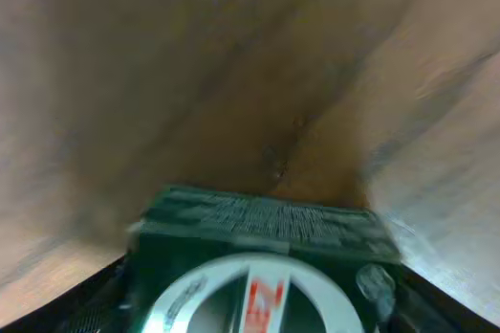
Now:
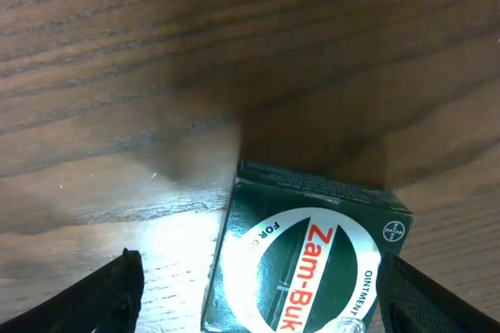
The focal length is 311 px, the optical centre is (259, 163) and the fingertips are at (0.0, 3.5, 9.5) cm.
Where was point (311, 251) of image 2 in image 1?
[255, 319]
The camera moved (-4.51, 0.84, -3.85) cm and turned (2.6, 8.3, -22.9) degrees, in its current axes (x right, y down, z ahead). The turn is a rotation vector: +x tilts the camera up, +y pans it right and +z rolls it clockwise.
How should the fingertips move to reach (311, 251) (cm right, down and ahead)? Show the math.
Same point in image 1: (255, 319)
Lens distortion: small
With the camera's turn undone = (255, 319) rotated by (-2.6, -8.3, 22.9) degrees = (143, 317)
Parallax in x = 143 − 311 = -168 px
Pixels from centre = 143 − 259 = -116 px
Depth = (focal length × move right − pixels from centre × move ahead) / parallax = (311 × (-4.51) − (-116) × (-3.85)) / (-168) = (-1402.61 − 446.6) / (-168) = -1849.21 / (-168) = 11.0 cm
Right of the camera = (x − centre x) × depth / focal length = (311 − 259) × 11.0 / 311 = 1.8 cm
Down from the camera = (y − centre y) × depth / focal length = (251 − 163) × 11.0 / 311 = 3.1 cm
Offset = (right, down, depth) − fingertips = (1.8, 3.1, 11.0) − (0.0, 3.5, 9.5) = (1.8, -0.4, 1.5) cm
Between the fingers? no
